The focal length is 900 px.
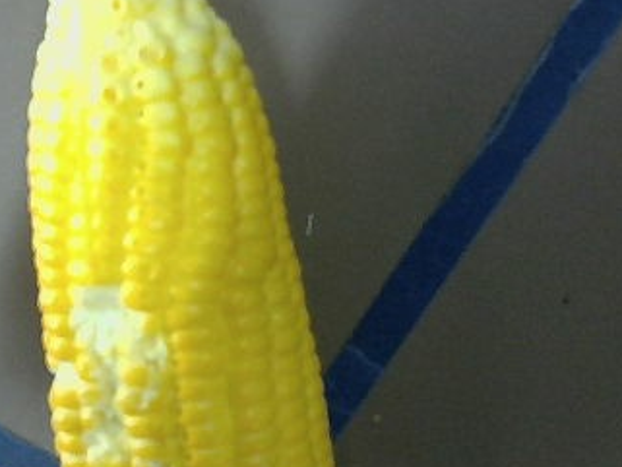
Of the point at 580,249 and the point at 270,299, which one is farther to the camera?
the point at 580,249

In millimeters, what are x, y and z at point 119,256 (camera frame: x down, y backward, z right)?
(4, -141, -30)

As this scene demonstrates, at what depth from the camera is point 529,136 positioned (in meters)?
0.182

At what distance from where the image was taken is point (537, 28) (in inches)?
6.98

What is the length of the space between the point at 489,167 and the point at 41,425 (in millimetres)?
108

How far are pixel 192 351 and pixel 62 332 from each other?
0.075 ft

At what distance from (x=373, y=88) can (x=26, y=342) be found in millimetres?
89

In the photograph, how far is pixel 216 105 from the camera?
144 mm

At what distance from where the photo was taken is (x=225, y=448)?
5.76 inches

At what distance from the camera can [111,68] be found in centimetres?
14.0

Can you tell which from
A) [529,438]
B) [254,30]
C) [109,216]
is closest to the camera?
[109,216]

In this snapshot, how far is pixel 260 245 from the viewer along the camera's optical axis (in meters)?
0.148

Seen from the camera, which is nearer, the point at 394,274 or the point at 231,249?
the point at 231,249

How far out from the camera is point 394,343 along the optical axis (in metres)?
0.190

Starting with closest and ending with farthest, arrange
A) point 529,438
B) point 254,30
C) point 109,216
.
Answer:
point 109,216 < point 254,30 < point 529,438

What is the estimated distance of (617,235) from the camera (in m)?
0.187

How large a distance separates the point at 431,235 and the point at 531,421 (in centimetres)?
4.6

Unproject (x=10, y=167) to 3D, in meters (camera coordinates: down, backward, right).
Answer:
(-0.013, -0.177, -0.061)

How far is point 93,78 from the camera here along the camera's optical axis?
0.459ft

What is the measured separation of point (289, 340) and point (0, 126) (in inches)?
2.92

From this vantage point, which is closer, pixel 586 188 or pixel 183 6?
pixel 183 6

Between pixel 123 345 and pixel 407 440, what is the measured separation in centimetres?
7.7

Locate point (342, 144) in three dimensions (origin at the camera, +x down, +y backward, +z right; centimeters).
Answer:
(-1.8, -18.0, 0.6)
